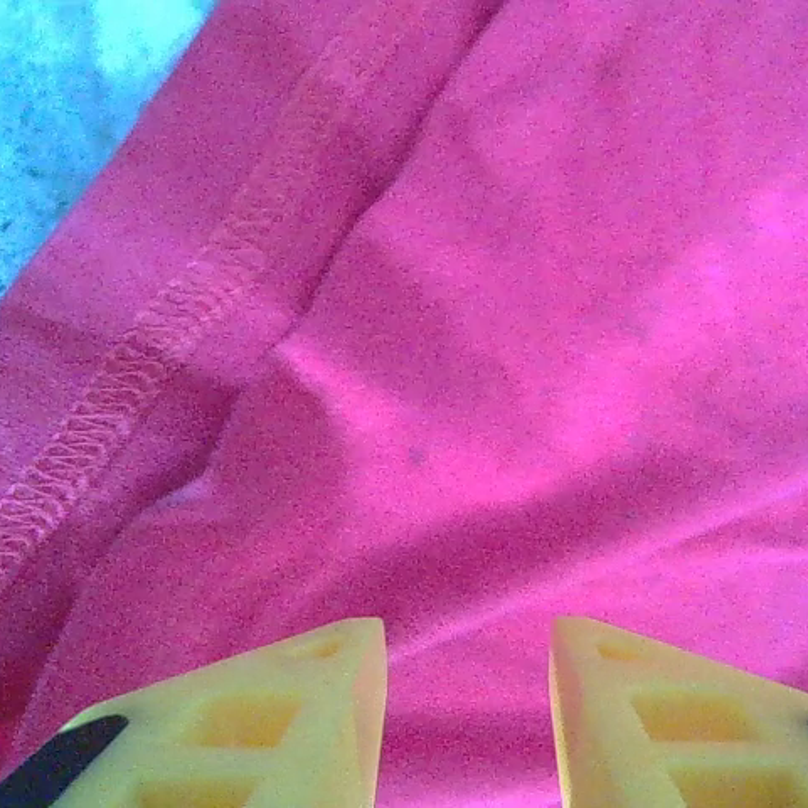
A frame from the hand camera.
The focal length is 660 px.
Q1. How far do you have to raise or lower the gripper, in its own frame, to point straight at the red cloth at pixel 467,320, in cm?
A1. The up/down offset of the red cloth at pixel 467,320 from the tool axis, in the end effector's frame, is 3.4cm up.

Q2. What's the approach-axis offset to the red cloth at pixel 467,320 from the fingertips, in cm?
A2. Moving straight along its axis, the tool tip reaches the level of the red cloth at pixel 467,320 after 4.6cm.

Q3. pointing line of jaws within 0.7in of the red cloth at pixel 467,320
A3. No

